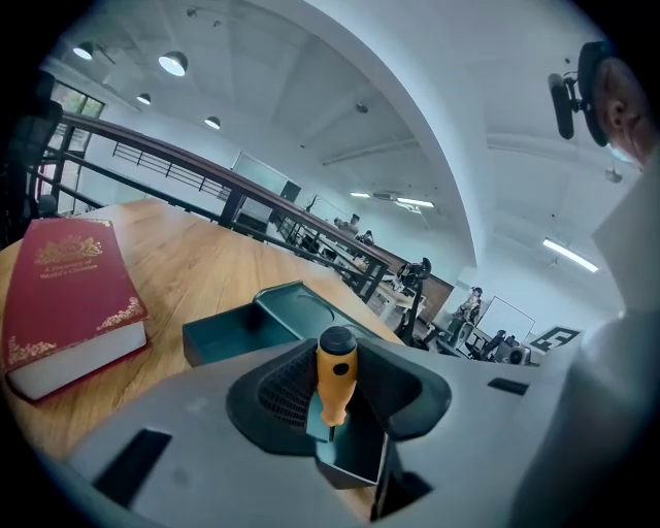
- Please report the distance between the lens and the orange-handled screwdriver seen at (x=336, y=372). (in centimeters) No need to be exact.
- Approximately 9 centimeters.
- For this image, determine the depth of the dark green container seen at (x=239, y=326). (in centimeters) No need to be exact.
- Maybe 21 centimeters.
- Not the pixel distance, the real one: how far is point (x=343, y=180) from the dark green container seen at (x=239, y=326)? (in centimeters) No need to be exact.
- Around 661 centimeters.
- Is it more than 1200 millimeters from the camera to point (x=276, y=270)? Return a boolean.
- False
